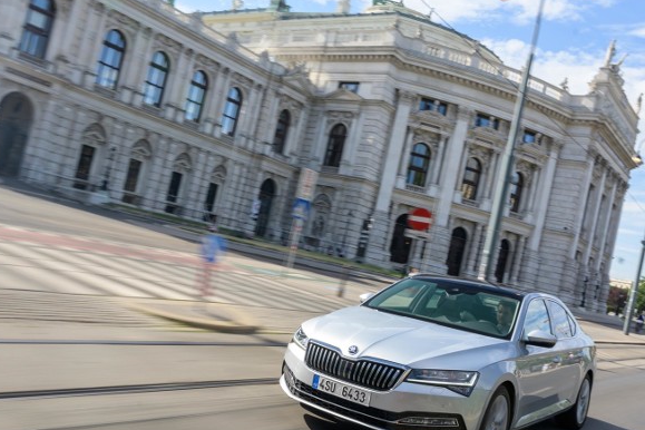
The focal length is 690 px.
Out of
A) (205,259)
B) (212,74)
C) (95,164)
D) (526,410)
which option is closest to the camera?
(526,410)

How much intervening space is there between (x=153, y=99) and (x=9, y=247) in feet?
104

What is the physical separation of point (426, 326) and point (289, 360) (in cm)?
127

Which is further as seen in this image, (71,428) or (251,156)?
(251,156)

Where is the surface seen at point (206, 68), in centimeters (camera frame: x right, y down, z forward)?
(-796, -1007, 4711)

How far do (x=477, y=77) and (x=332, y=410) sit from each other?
51.5 meters

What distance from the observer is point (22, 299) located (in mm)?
9149

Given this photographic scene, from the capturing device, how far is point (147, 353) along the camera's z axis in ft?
25.3

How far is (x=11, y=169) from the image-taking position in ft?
119

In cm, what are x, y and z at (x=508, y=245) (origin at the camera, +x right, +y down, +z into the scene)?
(1551, 255, 5910)

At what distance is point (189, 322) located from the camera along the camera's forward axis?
33.0 ft

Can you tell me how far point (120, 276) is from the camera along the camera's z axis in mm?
13490

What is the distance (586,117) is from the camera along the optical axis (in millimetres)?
58543

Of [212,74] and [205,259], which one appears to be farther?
[212,74]

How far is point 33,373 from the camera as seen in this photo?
5.91 m

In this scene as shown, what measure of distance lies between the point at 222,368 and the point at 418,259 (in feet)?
154

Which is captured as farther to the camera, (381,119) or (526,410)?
(381,119)

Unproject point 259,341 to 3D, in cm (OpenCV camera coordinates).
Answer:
(-95, 189, 1037)

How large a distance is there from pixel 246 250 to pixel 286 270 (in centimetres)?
807

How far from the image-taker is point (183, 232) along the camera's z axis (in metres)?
33.3

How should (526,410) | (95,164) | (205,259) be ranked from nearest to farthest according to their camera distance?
(526,410)
(205,259)
(95,164)

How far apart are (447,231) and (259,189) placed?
15.3 metres

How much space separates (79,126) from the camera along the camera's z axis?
127 feet
